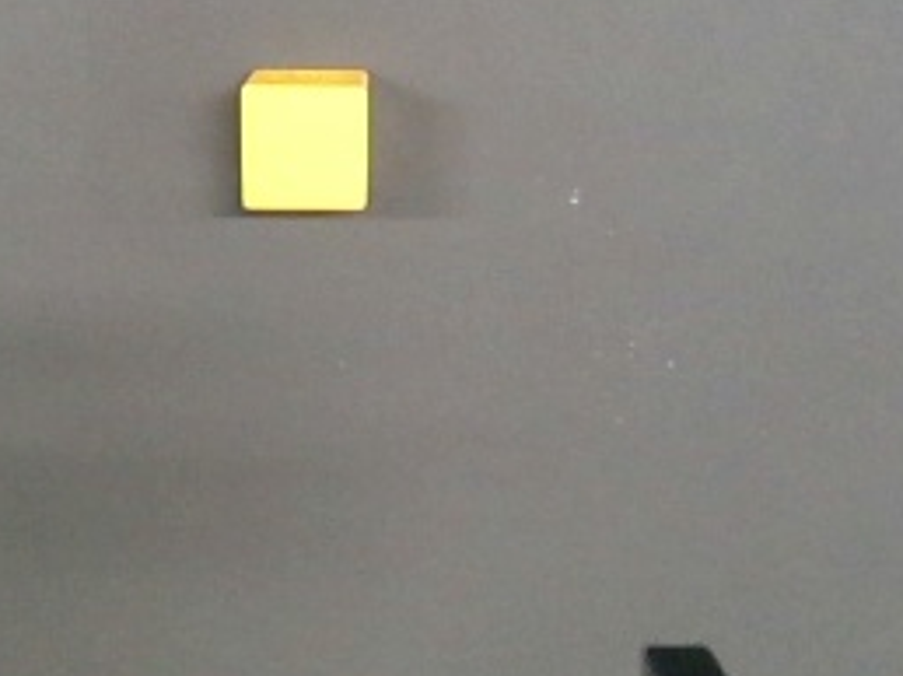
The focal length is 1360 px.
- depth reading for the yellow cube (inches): 21.2
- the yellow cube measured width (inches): 1.9
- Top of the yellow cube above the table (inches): 1.9
